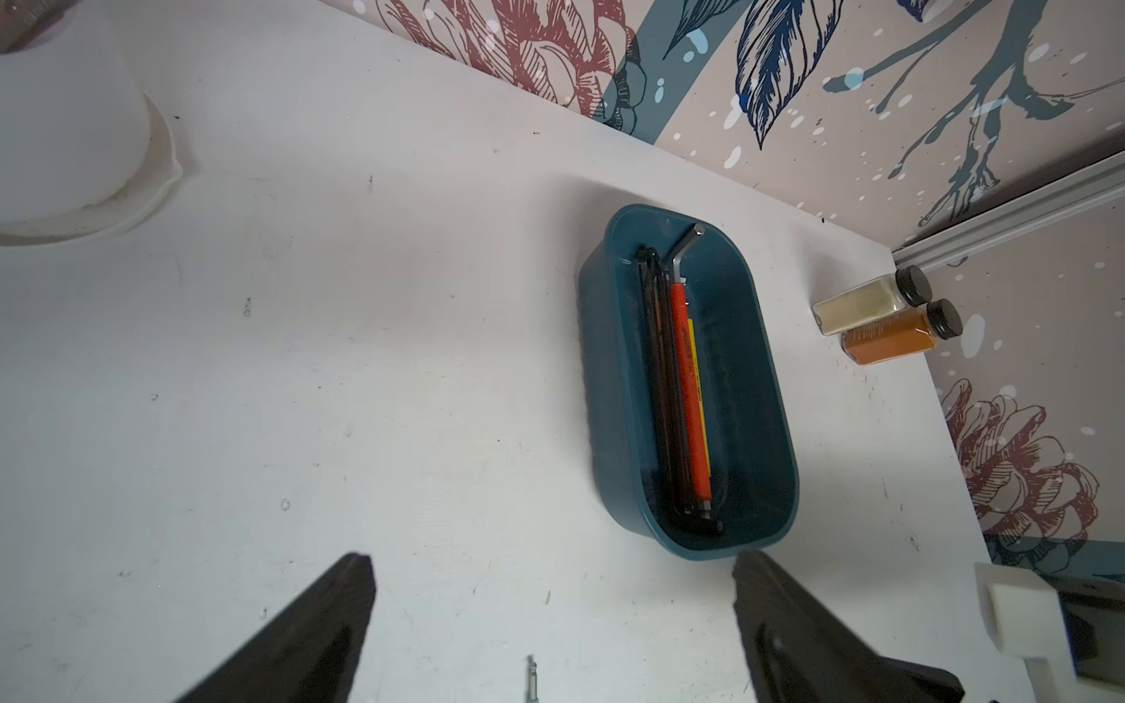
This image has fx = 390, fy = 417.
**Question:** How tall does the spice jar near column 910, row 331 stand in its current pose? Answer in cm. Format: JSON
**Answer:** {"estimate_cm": 10.8}

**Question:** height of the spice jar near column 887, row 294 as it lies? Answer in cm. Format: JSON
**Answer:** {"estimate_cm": 10.8}

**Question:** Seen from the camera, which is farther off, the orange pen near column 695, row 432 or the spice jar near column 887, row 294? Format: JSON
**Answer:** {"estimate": "spice jar"}

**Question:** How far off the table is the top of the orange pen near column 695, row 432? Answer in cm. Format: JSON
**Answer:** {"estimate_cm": 3.8}

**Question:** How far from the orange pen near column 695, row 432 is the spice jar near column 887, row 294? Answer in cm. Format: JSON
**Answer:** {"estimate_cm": 31.1}

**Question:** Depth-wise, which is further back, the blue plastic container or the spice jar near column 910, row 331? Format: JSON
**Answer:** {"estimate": "spice jar"}

